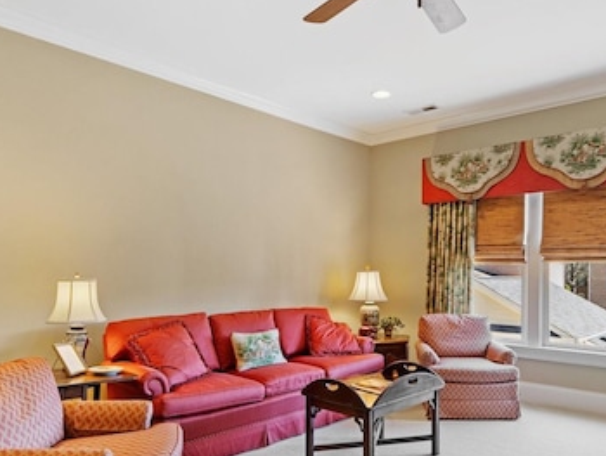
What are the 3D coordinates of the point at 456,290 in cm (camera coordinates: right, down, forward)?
(167, 69, 527)

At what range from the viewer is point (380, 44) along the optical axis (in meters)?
3.85

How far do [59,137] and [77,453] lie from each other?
8.48ft

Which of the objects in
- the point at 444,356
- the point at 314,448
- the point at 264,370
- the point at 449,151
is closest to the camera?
the point at 314,448

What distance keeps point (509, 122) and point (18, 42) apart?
14.0 feet

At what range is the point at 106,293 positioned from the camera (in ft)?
13.2

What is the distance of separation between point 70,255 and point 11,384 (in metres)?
1.66

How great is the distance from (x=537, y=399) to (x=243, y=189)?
353 cm

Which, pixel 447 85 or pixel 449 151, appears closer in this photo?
pixel 447 85

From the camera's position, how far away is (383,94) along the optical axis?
4.91 metres

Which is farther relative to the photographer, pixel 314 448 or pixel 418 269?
pixel 418 269

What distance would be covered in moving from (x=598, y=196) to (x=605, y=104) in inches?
32.6

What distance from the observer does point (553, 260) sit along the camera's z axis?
4.74m

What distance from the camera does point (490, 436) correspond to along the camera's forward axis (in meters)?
3.69

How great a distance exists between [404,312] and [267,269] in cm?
180

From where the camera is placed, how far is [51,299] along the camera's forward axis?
373 cm

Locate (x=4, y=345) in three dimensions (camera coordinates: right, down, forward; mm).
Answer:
(-1980, 806, 3512)

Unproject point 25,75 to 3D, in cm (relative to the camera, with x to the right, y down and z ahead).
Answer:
(-187, -102, 375)

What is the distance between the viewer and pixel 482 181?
16.8 feet

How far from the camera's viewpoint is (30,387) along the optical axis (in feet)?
7.88

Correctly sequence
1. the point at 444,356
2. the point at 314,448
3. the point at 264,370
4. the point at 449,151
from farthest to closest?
the point at 449,151
the point at 444,356
the point at 264,370
the point at 314,448

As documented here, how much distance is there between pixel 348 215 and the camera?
6.01 metres

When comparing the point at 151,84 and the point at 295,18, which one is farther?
the point at 151,84
